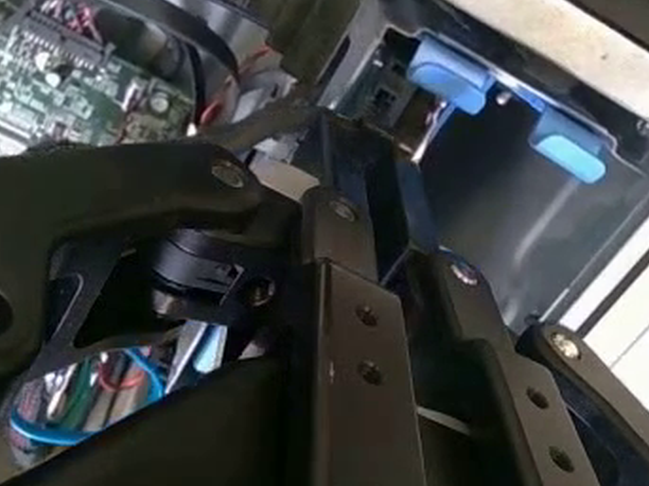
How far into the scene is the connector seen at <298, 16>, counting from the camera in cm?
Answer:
~10.6 centimeters
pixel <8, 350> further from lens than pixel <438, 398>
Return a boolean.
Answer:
false
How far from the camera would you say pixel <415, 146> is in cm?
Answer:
~16.8 centimeters
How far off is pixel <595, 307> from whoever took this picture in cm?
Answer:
~17.1 centimeters
